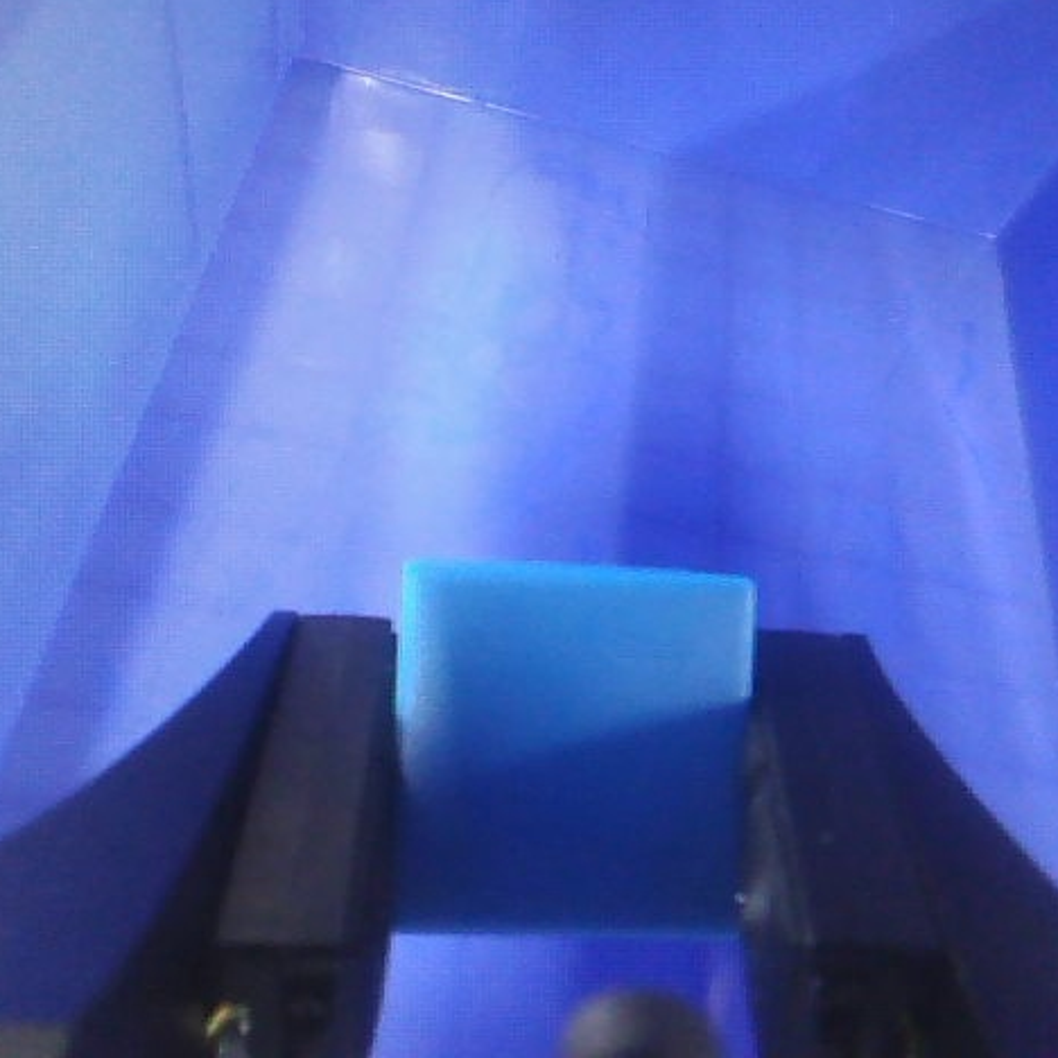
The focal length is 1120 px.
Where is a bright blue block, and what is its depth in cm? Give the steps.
Pixel: (570, 695)
Edges: (576, 566), (576, 928)
Size in pixels = 928 − 566 = 362 px
Actual size ≈ 3.3 cm
Depth = focal length × actual size / size in pixels = 1120 × 3.3 / 362 = 10.2 cm
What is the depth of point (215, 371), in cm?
36.4
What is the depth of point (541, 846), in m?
0.104
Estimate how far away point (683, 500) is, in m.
0.379
